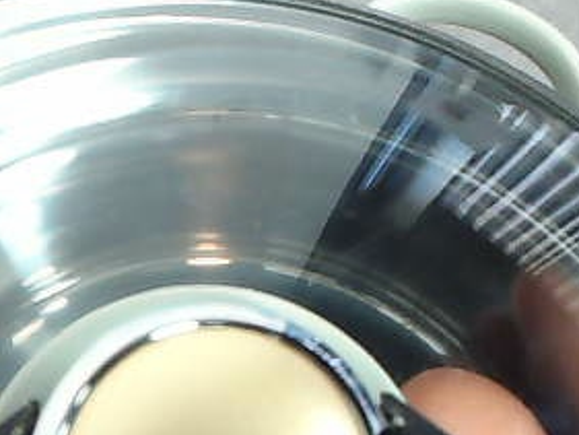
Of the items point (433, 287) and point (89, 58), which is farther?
point (433, 287)

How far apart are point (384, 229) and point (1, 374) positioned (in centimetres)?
9.8

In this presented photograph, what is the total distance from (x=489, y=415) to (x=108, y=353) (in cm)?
15.1

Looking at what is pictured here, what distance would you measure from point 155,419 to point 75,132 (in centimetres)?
11.6

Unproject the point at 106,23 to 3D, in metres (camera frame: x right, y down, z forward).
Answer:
(-0.039, -0.042, 0.199)

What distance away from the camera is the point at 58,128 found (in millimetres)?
206

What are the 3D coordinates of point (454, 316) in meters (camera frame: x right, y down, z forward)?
(0.041, 0.025, 0.238)

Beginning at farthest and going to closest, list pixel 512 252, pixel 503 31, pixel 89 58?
pixel 503 31 → pixel 512 252 → pixel 89 58

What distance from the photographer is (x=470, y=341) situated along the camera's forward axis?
0.240 meters

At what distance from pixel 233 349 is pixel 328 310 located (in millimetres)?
132

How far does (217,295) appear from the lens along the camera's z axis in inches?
4.63

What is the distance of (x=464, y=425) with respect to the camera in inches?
9.29

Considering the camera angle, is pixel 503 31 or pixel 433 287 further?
pixel 503 31

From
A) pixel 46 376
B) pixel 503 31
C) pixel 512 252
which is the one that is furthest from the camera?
pixel 503 31

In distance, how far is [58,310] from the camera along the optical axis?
0.220 m

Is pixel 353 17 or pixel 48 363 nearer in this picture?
pixel 48 363

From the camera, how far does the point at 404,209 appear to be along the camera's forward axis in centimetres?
22.6

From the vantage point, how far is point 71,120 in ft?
0.675

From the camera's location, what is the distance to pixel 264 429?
10.6cm

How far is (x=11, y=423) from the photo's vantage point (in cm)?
11.7

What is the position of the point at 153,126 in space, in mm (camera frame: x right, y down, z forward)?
(-31, -21, 213)
